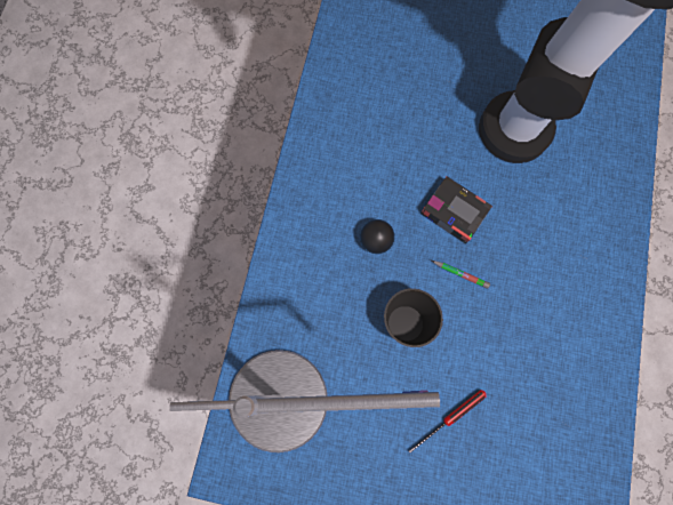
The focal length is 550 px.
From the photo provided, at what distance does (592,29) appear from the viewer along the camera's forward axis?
0.67 metres

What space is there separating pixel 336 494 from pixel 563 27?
721mm

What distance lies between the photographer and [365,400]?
0.44 m

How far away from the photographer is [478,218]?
35.95 inches

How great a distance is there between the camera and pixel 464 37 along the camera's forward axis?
1.03 meters

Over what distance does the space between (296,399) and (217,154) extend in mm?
1491

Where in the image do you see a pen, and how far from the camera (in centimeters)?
(463, 274), 90.8 centimeters

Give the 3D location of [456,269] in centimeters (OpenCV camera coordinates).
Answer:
(19.6, 2.7, 91.0)

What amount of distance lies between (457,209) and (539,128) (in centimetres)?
18.5

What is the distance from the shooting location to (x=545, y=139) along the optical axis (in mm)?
947

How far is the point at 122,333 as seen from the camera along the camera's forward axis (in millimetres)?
1669

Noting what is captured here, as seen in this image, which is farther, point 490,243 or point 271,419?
point 490,243

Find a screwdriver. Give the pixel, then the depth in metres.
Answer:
(457, 413), 0.849 metres

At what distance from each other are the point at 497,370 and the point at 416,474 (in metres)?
0.20

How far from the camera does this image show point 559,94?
2.521ft

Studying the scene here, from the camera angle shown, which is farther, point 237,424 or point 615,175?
point 615,175

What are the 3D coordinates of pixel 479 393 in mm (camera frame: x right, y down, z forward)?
(220, 217, 859)

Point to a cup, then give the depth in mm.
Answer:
[414, 318], 893 mm

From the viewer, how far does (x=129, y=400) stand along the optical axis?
5.323ft

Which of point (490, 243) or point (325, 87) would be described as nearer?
point (490, 243)

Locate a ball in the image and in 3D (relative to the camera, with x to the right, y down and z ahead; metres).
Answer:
(377, 237), at (0.065, -0.024, 0.870)
